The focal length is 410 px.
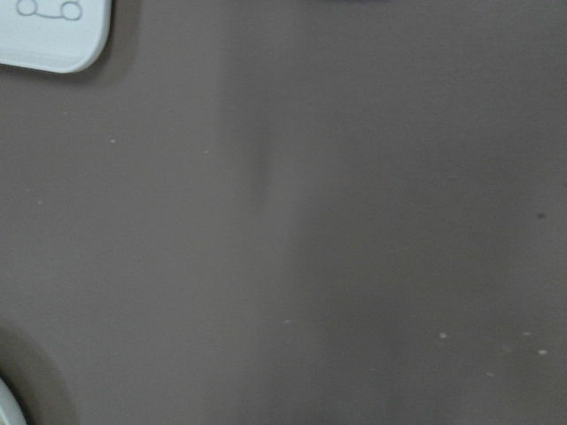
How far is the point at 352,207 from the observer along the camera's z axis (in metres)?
0.238

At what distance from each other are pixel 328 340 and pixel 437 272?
0.262 feet

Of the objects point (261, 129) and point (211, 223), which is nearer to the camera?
point (261, 129)

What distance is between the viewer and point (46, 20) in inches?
10.28

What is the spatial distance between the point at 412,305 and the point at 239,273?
0.360 feet

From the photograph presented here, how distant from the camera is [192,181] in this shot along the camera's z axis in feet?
0.888

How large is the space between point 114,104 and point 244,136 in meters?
0.099

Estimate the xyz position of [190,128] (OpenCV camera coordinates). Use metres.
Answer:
(-0.061, -0.053, 0.265)

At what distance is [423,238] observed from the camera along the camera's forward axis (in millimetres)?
228

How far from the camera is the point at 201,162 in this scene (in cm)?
26.6

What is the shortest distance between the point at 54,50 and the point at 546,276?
0.320 m

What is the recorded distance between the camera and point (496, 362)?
22.6cm

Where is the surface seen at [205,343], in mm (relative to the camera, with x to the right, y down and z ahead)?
(-56, 95, 292)

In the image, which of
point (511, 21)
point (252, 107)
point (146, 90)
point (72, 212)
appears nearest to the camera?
point (511, 21)

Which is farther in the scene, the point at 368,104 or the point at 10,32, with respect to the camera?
the point at 10,32

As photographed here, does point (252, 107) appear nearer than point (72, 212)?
Yes

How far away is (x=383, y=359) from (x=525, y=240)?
10.6 centimetres

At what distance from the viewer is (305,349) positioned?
264 mm

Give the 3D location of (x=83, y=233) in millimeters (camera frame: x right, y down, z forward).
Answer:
(-151, 17, 309)

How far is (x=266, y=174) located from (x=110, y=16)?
0.456ft

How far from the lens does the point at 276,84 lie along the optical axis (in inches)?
9.48

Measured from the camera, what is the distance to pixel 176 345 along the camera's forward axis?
0.987 ft

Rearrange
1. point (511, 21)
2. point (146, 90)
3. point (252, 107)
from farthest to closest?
point (146, 90) > point (252, 107) > point (511, 21)
